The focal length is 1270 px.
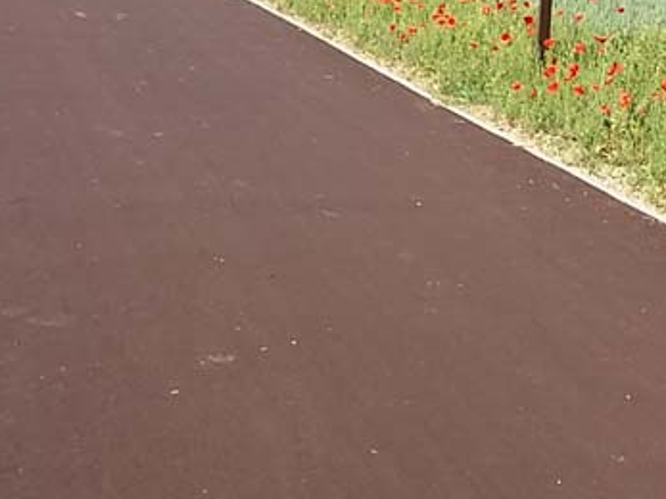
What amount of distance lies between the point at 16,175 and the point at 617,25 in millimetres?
7674

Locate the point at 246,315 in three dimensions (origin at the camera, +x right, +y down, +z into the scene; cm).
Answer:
(-37, 28, 543)

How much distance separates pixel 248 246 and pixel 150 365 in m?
1.55

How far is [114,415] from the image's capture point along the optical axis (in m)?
4.46

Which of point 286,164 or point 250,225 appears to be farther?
point 286,164

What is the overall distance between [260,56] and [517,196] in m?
5.08

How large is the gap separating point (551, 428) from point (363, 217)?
105 inches

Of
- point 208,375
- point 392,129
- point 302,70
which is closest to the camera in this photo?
point 208,375

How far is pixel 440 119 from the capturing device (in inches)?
368

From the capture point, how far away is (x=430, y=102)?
32.7 feet

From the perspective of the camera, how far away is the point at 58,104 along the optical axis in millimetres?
9580

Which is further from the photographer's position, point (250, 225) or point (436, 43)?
point (436, 43)

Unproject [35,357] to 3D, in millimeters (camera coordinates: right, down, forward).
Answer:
(-1144, 417, 4935)

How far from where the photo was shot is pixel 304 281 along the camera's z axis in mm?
5852

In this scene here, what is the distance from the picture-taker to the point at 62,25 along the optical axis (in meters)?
13.4

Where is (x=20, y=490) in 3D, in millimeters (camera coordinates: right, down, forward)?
(-956, 737, 3922)

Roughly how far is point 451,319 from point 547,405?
3.04ft

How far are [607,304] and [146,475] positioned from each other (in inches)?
97.1

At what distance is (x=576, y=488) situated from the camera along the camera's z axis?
398cm

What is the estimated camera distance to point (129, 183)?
293 inches

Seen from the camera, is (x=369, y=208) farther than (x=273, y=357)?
Yes

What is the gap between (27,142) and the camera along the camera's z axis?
836cm

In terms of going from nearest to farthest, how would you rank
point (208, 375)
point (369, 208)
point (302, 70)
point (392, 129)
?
point (208, 375)
point (369, 208)
point (392, 129)
point (302, 70)
